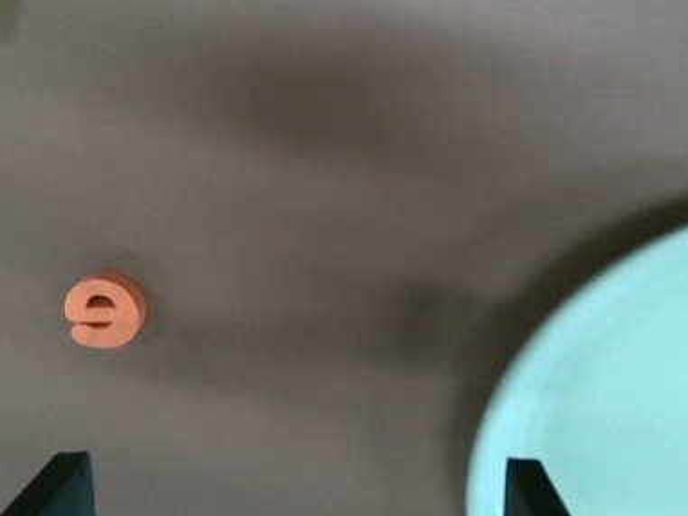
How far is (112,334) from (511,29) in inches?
6.31

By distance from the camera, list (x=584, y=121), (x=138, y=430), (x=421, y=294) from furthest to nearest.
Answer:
(x=138, y=430)
(x=421, y=294)
(x=584, y=121)

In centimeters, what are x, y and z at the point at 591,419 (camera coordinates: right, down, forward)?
(8.4, 5.5, 23.8)

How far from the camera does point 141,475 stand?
26.7 centimetres

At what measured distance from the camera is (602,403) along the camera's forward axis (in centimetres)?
23.6

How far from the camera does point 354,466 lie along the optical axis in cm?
25.8

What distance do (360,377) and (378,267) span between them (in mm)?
42

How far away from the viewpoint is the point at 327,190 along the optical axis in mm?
221

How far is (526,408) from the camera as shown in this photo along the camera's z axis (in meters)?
0.23

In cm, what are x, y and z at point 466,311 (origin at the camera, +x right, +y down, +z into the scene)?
(4.1, 1.7, 23.3)

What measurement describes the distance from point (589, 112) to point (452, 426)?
0.384ft

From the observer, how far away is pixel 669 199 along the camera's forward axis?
214 mm

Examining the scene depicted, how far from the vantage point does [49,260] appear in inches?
9.31

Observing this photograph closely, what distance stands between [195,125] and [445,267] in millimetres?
91

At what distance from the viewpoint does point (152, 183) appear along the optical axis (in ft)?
0.73

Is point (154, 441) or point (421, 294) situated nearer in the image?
point (421, 294)

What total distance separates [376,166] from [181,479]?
0.461 ft

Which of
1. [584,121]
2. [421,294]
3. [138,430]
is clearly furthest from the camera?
[138,430]

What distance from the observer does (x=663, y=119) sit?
0.21 metres

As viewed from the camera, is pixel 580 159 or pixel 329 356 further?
pixel 329 356

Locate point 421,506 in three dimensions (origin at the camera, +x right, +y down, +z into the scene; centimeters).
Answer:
(2.9, 9.1, 26.3)
